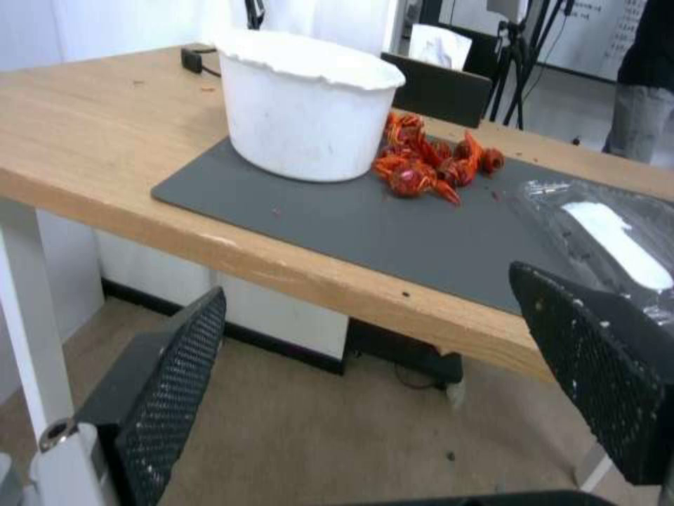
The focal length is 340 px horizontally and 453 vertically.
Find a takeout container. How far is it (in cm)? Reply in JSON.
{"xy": [307, 100], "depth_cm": 32.5}
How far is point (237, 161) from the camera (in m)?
0.38
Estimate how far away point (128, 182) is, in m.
0.31
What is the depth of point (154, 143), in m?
0.38
